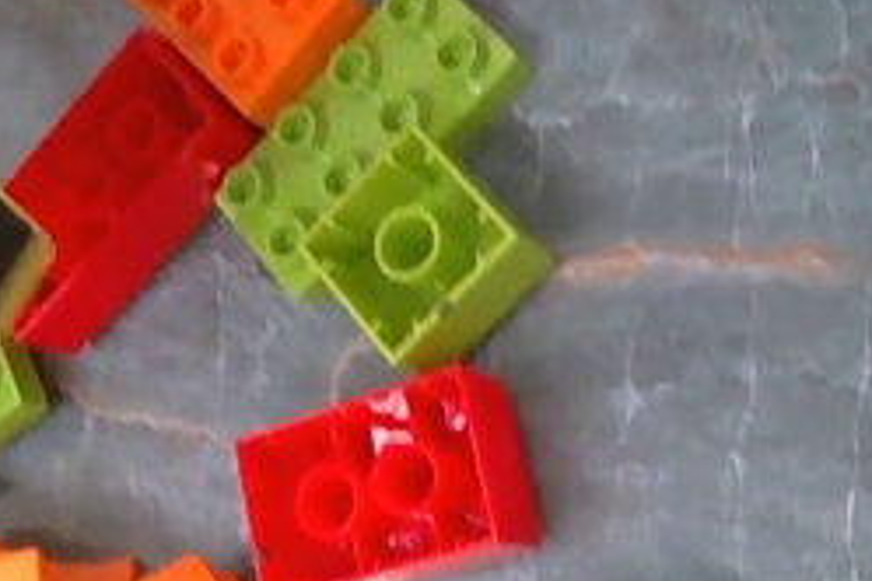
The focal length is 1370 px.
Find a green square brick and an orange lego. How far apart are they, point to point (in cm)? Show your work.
Green square brick: pixel (425, 260), depth ≈ 25.1 cm
Orange lego: pixel (246, 5), depth ≈ 27.5 cm
Gap across the image ≈ 6.4 cm
Depth gap = 27.5 − 25.1 = 2.4 cm
Straight-line distance = √(gap across the image² + depth gap²) = √(6.4² + 2.4²) = 6.8 cm
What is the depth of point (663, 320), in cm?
24.1
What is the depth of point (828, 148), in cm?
23.3
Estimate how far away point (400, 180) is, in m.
0.250
